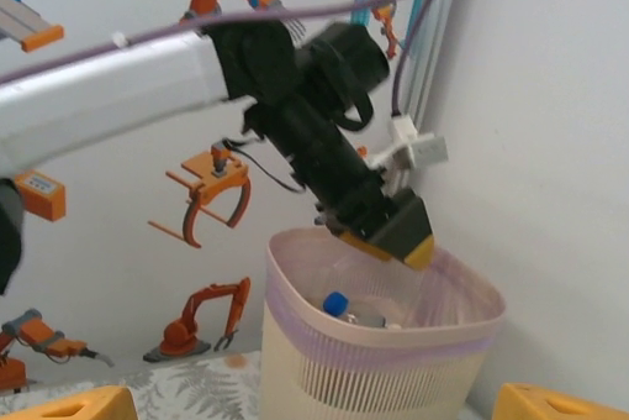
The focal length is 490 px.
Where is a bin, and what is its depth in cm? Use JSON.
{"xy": [373, 419], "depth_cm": 50.2}
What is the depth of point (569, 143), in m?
0.707
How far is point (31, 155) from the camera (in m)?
0.333
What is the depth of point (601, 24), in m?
0.661
